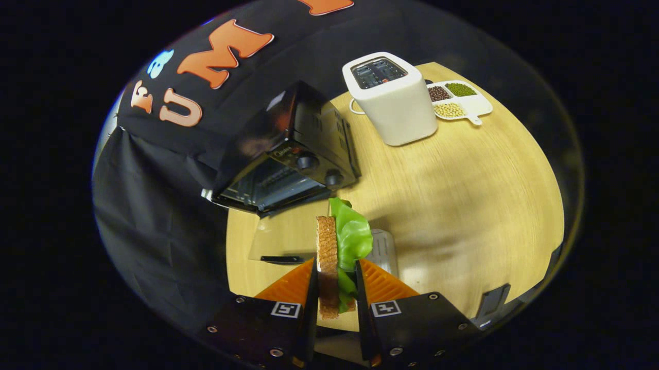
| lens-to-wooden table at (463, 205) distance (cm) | 21.2 |
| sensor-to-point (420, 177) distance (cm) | 27.0 |
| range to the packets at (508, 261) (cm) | packets not found |
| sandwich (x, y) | (328, 247) |
